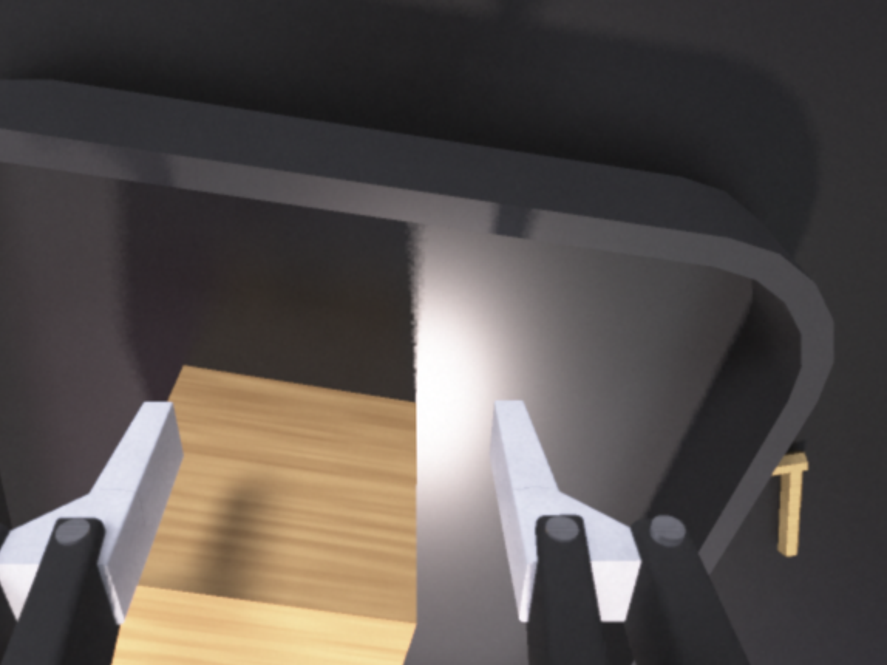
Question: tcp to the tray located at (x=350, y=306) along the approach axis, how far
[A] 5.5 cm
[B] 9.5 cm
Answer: A

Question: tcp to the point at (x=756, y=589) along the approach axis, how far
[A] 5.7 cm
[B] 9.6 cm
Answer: A

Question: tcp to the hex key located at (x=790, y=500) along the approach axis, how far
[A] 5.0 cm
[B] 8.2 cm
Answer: A

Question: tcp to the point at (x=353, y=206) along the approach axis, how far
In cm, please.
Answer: 2.5 cm

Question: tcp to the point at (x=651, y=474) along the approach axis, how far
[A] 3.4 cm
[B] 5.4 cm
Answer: B

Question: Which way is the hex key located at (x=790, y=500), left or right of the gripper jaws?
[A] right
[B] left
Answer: A

